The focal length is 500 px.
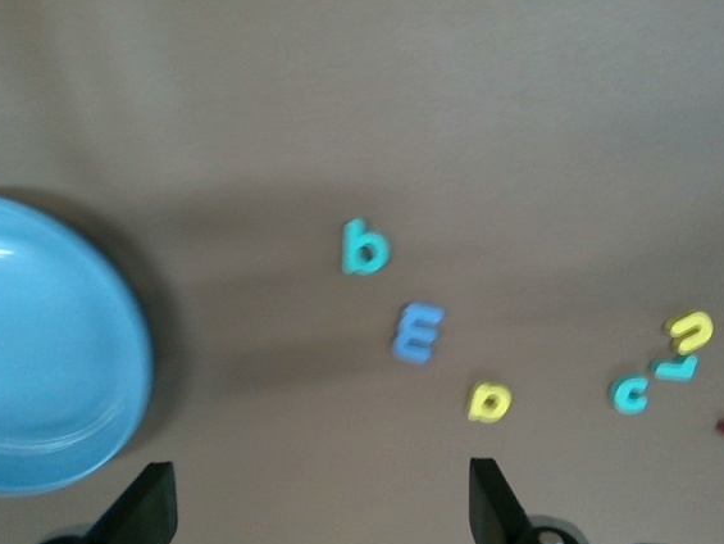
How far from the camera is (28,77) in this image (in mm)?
279

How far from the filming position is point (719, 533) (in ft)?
1.227

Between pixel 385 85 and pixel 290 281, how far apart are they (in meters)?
0.130

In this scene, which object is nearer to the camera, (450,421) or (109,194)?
(109,194)

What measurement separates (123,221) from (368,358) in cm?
17.7

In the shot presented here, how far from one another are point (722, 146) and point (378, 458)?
295 mm

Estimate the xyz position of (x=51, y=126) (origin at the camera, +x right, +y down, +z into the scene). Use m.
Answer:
(-0.181, -0.085, 0.287)

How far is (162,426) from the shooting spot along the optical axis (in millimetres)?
340

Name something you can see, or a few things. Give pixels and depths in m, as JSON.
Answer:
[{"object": "blue plate", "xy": [32, 340], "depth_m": 0.317}]

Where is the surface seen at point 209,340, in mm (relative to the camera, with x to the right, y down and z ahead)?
(-100, 45, 324)

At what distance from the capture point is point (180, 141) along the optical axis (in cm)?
29.1

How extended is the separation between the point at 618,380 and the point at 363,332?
178 millimetres

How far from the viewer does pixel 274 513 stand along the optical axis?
362 mm

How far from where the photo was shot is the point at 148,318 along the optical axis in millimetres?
319

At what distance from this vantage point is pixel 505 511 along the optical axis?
11.7 centimetres

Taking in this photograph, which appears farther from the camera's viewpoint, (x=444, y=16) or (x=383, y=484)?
(x=383, y=484)

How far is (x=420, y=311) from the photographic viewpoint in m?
0.318

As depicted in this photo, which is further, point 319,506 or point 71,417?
point 319,506
